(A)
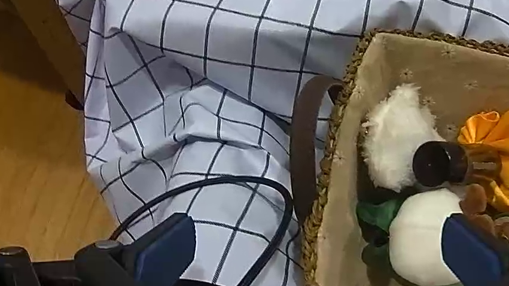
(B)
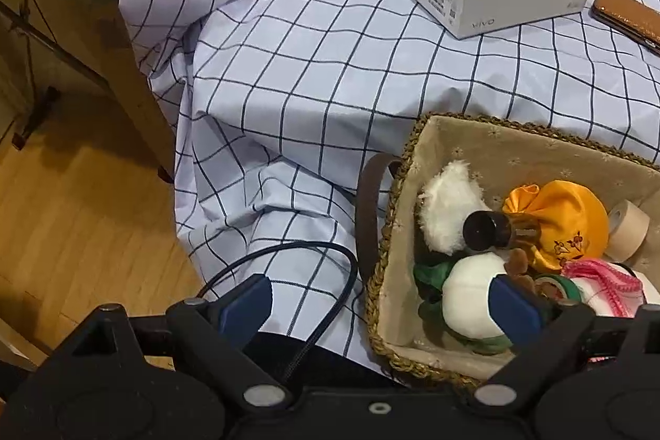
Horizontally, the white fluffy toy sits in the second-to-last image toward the right.
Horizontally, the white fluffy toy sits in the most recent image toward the right.
